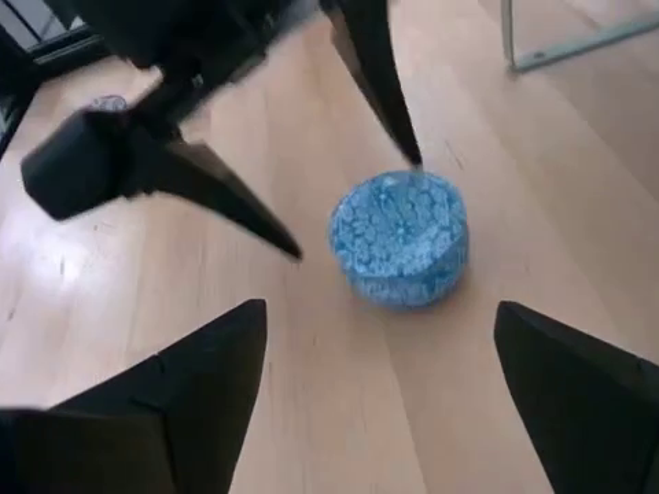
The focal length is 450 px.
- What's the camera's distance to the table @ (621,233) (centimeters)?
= 19.8
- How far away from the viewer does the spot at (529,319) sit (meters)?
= 0.091
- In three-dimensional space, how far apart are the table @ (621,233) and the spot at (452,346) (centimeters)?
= 9.4
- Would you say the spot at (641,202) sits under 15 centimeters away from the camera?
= No.
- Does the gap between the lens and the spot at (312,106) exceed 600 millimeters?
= No.
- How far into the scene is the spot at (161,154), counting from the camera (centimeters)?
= 17.5
